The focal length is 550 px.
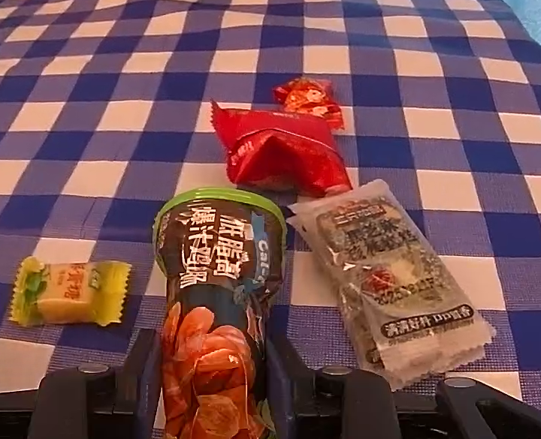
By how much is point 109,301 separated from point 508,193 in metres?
0.184

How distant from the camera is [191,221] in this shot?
171 mm

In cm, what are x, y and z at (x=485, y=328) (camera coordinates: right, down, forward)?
(7.4, 3.7, 18.1)

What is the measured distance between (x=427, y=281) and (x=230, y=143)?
0.101 m

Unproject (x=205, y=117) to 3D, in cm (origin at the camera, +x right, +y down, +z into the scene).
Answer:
(-3.5, -5.5, 29.9)

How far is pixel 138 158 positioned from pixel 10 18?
250 mm

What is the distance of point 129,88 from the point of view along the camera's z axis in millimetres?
322

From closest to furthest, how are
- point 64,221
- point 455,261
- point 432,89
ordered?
point 455,261, point 64,221, point 432,89

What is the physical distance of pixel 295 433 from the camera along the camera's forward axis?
93 mm

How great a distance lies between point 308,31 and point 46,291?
246 mm

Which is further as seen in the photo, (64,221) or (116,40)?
(116,40)

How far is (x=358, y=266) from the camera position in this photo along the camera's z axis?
195 millimetres

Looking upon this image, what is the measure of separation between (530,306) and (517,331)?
15mm

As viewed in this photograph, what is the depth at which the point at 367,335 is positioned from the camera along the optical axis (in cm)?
17.7

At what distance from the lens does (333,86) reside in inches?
12.27

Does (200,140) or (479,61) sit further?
(479,61)

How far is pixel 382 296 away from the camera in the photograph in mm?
184

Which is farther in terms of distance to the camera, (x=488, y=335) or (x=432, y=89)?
(x=432, y=89)

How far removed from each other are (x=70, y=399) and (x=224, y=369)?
4.9 centimetres

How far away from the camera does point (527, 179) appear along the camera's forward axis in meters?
0.257

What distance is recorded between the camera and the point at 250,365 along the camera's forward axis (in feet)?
0.425

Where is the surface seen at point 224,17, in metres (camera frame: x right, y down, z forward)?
(-0.031, -0.142, 0.378)

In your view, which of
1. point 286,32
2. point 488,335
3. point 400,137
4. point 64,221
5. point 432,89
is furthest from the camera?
point 286,32
